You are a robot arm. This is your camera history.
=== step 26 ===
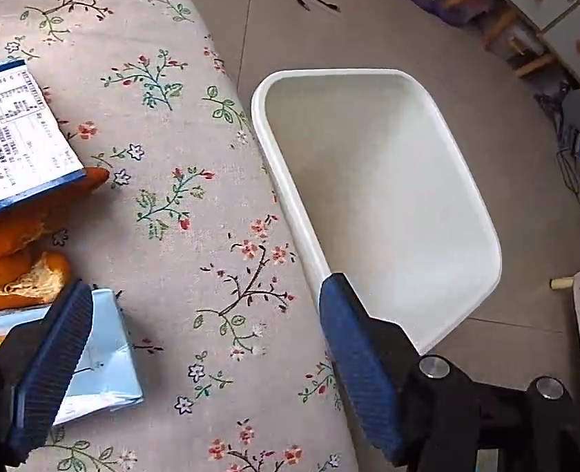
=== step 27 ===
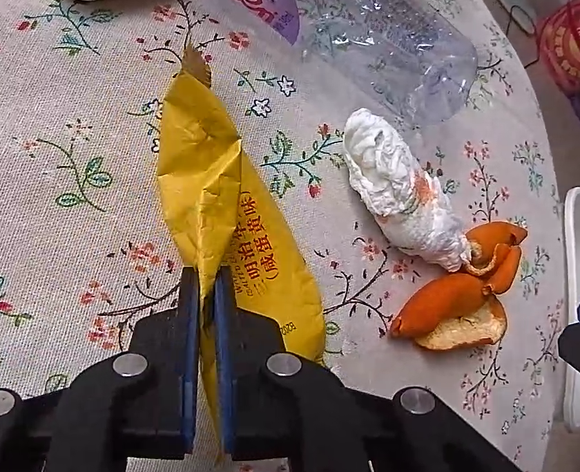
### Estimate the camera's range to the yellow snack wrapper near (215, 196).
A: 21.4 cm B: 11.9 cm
B

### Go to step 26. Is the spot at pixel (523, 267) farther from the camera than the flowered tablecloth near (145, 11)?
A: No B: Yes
B

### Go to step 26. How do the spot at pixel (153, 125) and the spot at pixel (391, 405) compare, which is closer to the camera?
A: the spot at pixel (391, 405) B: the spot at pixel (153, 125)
A

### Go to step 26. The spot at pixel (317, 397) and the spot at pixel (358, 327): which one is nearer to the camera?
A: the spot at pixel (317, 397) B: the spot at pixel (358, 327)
B

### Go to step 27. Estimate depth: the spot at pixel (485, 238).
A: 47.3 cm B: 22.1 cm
B

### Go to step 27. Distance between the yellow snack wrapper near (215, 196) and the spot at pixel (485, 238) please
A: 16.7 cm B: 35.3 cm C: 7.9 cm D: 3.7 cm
A

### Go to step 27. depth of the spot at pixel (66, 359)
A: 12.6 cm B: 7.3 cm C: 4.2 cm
A

